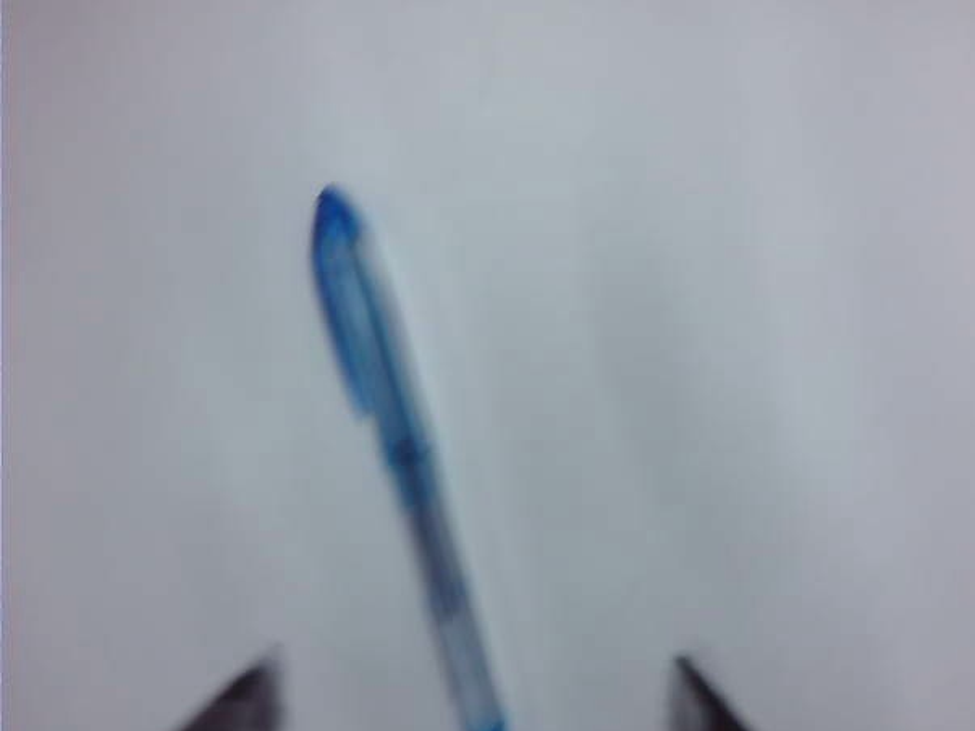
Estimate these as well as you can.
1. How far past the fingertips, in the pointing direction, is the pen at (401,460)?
8.5 centimetres in the pointing direction.
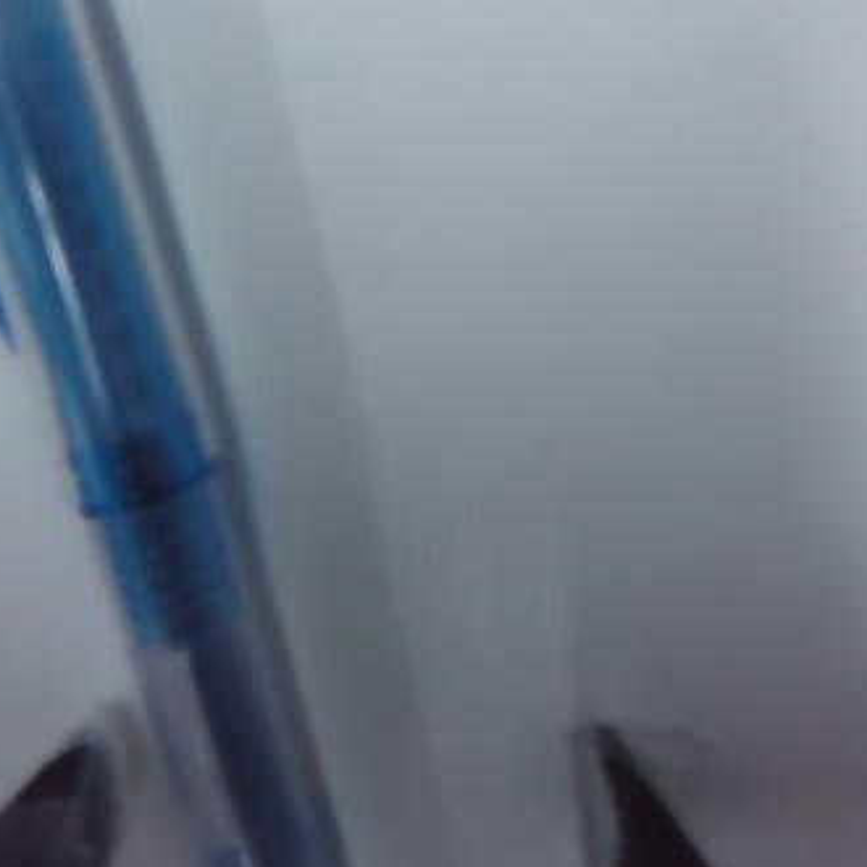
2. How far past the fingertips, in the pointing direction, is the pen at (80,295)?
1.6 centimetres in the pointing direction.
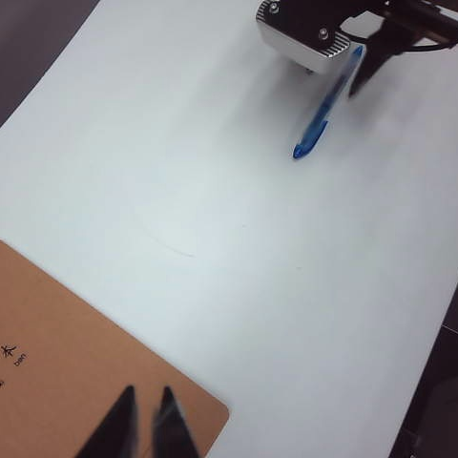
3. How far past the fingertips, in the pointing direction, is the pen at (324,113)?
35.4 centimetres in the pointing direction.
